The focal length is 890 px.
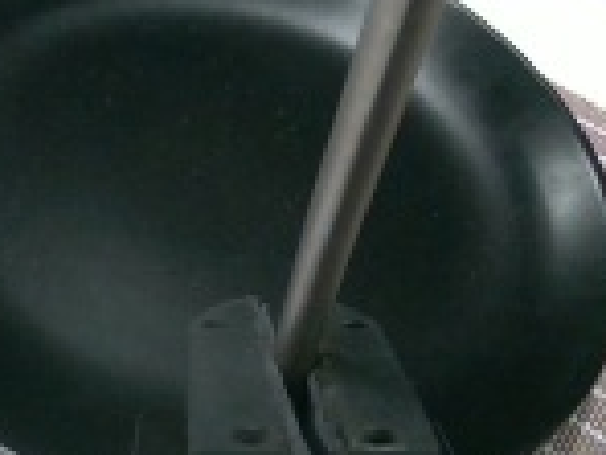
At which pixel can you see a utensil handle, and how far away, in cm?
[374, 92], 7.5 cm

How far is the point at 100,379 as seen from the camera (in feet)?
0.648

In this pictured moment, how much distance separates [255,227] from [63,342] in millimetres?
65

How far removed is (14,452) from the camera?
160 millimetres

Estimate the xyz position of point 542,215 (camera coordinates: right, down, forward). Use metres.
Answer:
(0.065, -0.003, 0.257)

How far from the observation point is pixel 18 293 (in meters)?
0.208

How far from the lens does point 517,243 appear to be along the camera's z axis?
0.253 metres

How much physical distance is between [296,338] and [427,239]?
162mm

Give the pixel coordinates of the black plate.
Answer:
(145,137)

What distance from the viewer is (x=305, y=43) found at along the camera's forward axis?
0.961 feet

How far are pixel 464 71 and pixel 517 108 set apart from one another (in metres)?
0.021

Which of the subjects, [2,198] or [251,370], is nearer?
[251,370]

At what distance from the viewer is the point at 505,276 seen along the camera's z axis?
9.62 inches

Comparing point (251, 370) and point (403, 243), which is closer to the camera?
point (251, 370)

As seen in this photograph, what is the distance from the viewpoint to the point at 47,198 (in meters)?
0.230

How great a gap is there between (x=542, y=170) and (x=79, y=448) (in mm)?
158

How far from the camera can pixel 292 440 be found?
83 millimetres

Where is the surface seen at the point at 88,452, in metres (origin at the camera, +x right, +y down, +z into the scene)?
(-0.043, 0.045, 0.173)

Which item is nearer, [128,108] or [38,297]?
[38,297]
